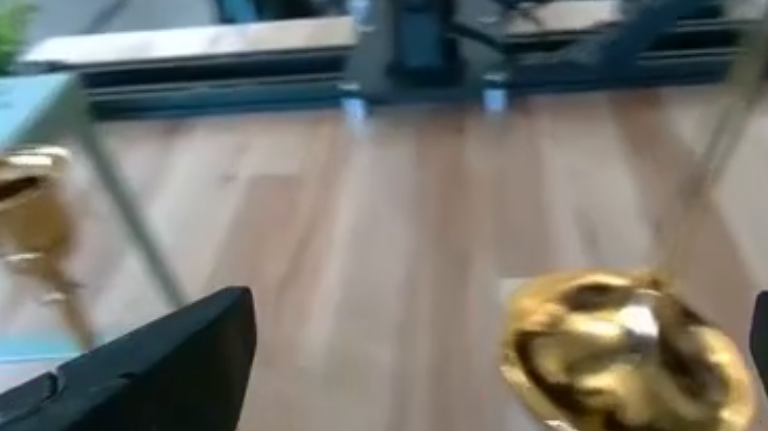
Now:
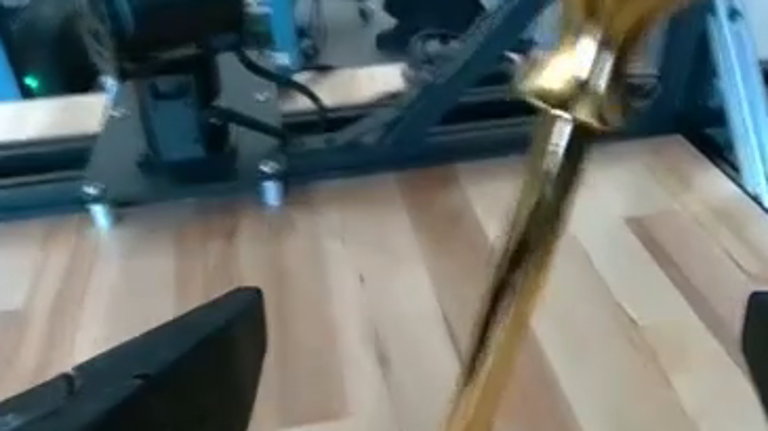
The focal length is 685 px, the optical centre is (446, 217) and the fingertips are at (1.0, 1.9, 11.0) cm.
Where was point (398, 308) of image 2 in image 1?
[603, 198]
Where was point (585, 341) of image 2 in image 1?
out of view
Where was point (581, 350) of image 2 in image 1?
out of view
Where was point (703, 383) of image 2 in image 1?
out of view
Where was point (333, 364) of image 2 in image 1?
[545, 237]
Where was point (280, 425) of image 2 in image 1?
[500, 276]
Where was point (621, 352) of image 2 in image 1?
out of view
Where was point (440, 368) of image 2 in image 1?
[637, 245]
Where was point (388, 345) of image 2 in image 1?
[593, 226]
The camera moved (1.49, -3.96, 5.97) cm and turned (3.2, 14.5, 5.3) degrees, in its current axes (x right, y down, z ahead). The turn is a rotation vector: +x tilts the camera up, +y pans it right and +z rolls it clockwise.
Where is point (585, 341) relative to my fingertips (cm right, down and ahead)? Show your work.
In image 1: out of view, so can't triangulate
Estimated depth ≈ 34.9 cm
Right of the camera = (x - centre x) · depth / focal length = (585 - 446) · 34.9 / 685 = 7.1 cm
Down from the camera = (y - centre y) · depth / focal length = (341 - 217) · 34.9 / 685 = 6.3 cm
From the fingertips = (right, down, depth) - fingertips = (7.1, 6.3, 34.9) - (1.0, 1.9, 11.0) = (6.1, 4.4, 23.9) cm
Between the fingers? no
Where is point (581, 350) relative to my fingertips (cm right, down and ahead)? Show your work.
In image 1: out of view, so can't triangulate
Estimated depth ≈ 34.3 cm
Right of the camera = (x - centre x) · depth / focal length = (581 - 446) · 34.3 / 685 = 6.8 cm
Down from the camera = (y - centre y) · depth / focal length = (350 - 217) · 34.3 / 685 = 6.7 cm
From the fingertips = (right, down, depth) - fingertips = (6.8, 6.7, 34.3) - (1.0, 1.9, 11.0) = (5.8, 4.8, 23.3) cm
Between the fingers? no
